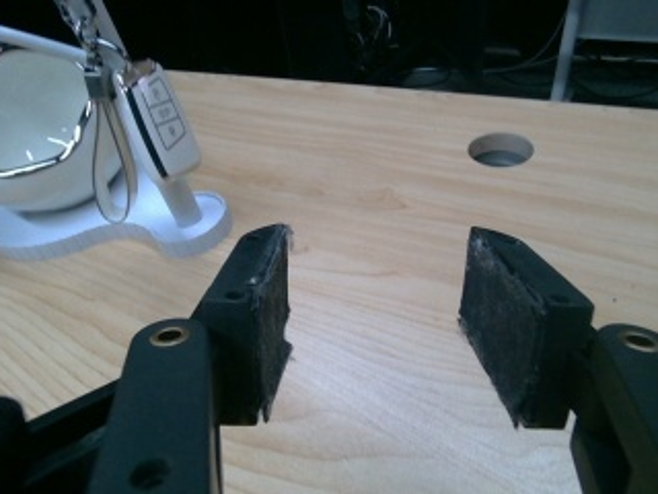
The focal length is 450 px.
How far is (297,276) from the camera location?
28.9 cm

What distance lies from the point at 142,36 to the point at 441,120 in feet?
4.159

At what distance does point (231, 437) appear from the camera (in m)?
0.220

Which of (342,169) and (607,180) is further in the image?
(342,169)

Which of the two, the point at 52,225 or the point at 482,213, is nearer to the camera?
the point at 482,213

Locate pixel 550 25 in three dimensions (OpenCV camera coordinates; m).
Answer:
(0.809, -0.809, 1.605)

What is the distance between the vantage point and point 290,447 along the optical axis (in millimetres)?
210

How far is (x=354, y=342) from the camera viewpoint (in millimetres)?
245

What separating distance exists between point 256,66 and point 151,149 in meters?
1.362

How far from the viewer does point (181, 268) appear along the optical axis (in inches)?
12.45

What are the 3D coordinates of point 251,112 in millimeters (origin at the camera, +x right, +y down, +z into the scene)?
(-81, -142, 474)

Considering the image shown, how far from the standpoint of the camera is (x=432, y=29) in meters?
1.753

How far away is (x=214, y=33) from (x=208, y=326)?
62.30 inches

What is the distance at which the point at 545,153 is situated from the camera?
0.336 metres

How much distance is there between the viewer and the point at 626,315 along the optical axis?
8.92 inches

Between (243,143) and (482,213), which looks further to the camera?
(243,143)

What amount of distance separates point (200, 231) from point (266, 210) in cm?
5.3

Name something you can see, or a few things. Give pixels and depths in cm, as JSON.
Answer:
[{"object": "car key fob", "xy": [161, 118], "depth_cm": 25.5}]
